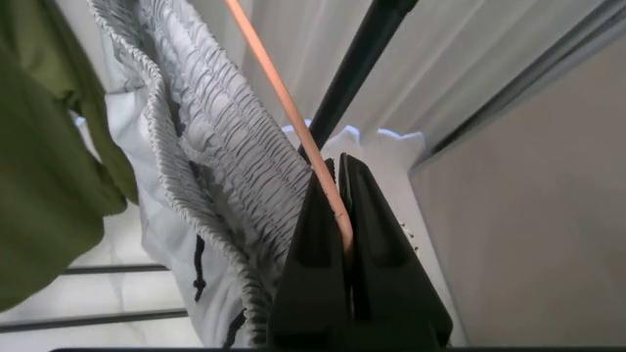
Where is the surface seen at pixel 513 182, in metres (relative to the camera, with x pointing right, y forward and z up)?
(0.721, 1.122, -0.033)

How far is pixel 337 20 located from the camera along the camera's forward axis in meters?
0.939

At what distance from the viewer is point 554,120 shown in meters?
1.006

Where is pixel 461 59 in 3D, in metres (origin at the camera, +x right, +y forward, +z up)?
(0.540, 1.133, 0.410)

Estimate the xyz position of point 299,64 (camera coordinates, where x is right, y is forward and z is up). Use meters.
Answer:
(-0.038, 1.090, 0.376)

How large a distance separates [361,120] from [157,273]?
101.9 centimetres

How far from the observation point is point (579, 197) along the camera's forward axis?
3.069 ft

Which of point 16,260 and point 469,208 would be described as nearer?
point 16,260

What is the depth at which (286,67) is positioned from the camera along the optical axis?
109.9cm

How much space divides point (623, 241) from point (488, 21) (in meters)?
0.730

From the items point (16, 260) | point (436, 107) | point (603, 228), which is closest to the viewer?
point (16, 260)

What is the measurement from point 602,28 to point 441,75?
18.74 inches

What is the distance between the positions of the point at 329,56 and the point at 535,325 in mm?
1131

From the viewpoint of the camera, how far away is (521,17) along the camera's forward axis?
38.52 inches

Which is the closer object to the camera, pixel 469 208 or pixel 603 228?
pixel 603 228

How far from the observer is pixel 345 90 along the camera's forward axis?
0.252 m

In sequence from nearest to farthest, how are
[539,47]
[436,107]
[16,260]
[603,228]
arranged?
[16,260] → [603,228] → [539,47] → [436,107]

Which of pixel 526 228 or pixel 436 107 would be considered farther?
pixel 436 107

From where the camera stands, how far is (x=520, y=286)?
1079 mm

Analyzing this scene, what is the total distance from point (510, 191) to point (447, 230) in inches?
12.96

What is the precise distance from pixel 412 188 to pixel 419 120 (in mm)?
332

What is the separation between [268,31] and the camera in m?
0.932

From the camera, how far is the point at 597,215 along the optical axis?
0.895m
